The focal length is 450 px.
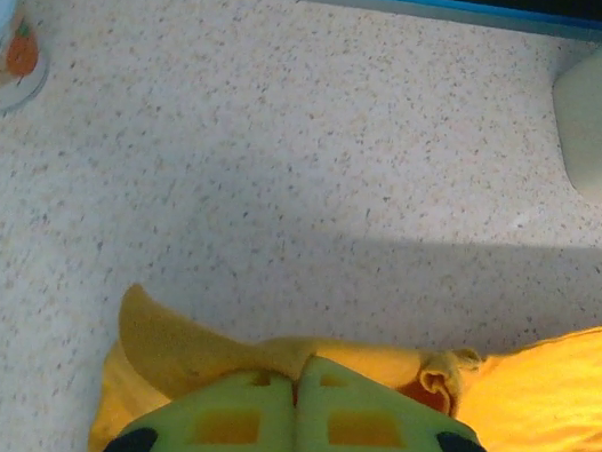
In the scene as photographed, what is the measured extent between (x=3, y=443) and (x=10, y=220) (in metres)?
0.122

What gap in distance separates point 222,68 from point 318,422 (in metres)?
0.298

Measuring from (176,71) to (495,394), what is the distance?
299 mm

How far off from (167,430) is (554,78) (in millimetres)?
439

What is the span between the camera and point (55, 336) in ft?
0.811

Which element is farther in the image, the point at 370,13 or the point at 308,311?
the point at 370,13

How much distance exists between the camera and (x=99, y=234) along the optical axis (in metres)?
0.268

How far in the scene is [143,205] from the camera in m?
0.279

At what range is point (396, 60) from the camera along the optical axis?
0.358 metres

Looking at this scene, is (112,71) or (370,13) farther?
(370,13)

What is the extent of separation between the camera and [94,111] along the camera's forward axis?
28.8cm

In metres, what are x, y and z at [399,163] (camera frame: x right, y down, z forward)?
(0.073, -0.047, 0.332)

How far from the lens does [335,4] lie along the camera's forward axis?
1.193ft

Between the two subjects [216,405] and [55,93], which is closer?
[216,405]

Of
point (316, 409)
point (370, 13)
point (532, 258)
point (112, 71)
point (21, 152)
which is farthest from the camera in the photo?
point (370, 13)

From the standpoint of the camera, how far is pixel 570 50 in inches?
16.03

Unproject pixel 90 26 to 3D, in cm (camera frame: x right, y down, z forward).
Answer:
(-14.8, -14.0, 30.4)

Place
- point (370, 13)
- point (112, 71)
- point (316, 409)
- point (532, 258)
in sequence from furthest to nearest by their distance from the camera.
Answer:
point (370, 13) > point (532, 258) > point (112, 71) > point (316, 409)

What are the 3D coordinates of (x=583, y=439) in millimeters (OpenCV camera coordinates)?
(186, 141, 297)

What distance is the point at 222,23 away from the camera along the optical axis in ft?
1.082

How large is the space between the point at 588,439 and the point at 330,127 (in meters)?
0.273

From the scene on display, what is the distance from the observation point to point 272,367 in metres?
0.084

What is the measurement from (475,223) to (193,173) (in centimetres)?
20.7
